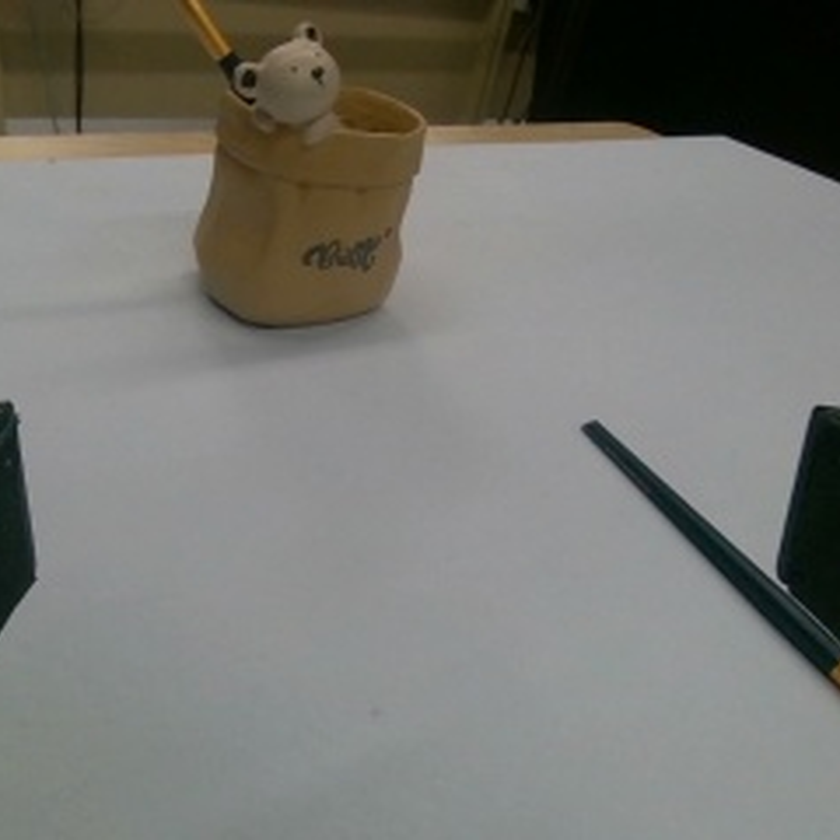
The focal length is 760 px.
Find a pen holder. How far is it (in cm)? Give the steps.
Pixel: (295, 243)
Edges: (211, 186), (400, 224)
Apparent span = √((400 − 211)² + (224 − 186)²) = 193 px
True span ≈ 7.3 cm
Depth = focal length × true span / apparent span = 760 × 7.3 / 193 = 28.7 cm
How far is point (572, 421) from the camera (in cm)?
27.6
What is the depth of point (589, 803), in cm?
16.1
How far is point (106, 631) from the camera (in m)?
0.177
